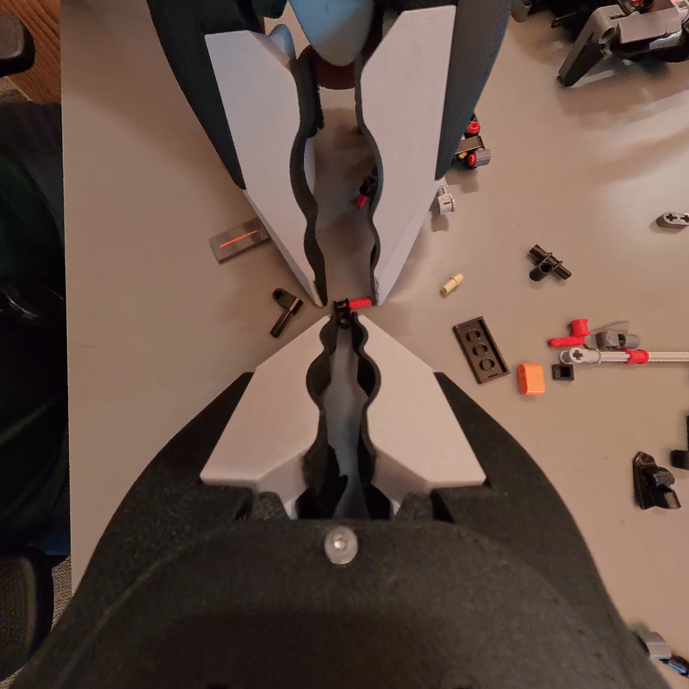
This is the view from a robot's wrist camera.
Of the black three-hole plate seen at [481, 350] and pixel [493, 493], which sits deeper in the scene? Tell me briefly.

Farther: the black three-hole plate seen at [481, 350]

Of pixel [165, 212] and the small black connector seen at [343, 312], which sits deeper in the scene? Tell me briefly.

Farther: pixel [165, 212]

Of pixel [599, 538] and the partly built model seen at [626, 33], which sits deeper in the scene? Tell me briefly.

Farther: the partly built model seen at [626, 33]

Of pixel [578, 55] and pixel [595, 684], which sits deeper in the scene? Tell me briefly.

Farther: pixel [578, 55]

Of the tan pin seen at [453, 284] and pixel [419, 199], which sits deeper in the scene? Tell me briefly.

Farther: the tan pin seen at [453, 284]

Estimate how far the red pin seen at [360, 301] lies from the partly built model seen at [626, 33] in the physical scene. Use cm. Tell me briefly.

Around 20.0 centimeters.

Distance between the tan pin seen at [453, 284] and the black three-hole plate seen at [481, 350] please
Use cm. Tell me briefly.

About 3.8 centimeters, straight-line.

